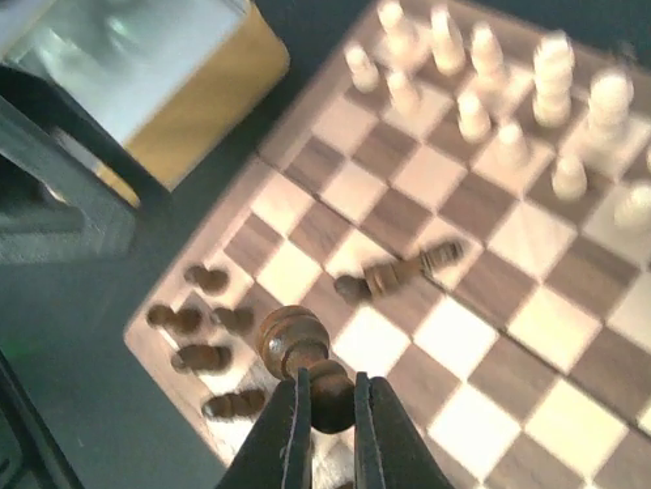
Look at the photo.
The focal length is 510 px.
- Report the depth value at the surface at <162, 161>. (in cm) Just the number.
= 34.5
- Which one is deeper in the image, the surface at <519, 202> or the surface at <192, 215>?
= surface at <192, 215>
- Distance of the surface at <242, 21> relative to the surface at <398, 215>? (in cm) Just the number.
= 15.5
